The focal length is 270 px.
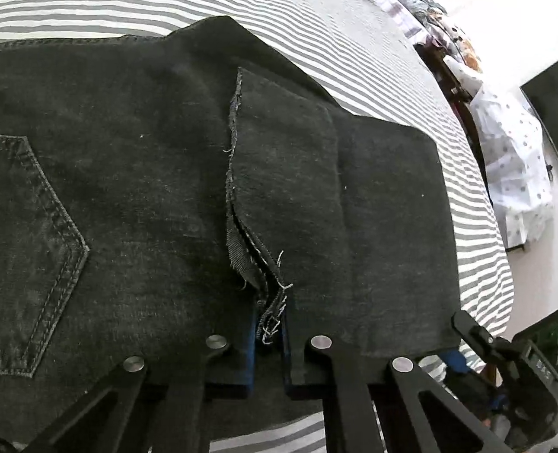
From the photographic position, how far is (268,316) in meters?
0.110

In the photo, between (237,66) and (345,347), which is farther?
(237,66)

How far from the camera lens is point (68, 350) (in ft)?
0.235

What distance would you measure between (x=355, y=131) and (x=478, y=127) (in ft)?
4.741

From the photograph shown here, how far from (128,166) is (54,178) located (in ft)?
0.123

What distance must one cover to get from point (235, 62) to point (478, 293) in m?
0.411

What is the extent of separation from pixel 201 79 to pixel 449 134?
0.518 meters

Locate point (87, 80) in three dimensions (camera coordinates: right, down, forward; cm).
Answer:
(-10.8, -8.3, 10.5)

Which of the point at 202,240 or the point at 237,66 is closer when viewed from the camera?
the point at 202,240

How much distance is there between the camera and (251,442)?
0.341 feet

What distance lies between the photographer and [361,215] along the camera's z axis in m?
0.178

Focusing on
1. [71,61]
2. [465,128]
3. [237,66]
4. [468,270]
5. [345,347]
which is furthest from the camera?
[465,128]

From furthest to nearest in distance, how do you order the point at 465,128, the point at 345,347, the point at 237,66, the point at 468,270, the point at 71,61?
the point at 465,128, the point at 468,270, the point at 237,66, the point at 71,61, the point at 345,347

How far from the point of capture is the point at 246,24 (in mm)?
202

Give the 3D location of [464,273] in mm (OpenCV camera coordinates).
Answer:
(242, 62, 280)

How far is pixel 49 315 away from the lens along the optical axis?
0.232ft

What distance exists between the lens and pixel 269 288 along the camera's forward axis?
118 mm

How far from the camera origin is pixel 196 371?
66 millimetres

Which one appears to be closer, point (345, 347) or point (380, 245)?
point (345, 347)

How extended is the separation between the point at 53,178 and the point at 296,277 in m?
0.130

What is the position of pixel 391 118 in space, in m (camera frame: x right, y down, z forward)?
(0.142, -0.134, 0.291)

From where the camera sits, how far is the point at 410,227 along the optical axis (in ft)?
0.638

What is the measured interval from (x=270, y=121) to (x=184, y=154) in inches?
2.38
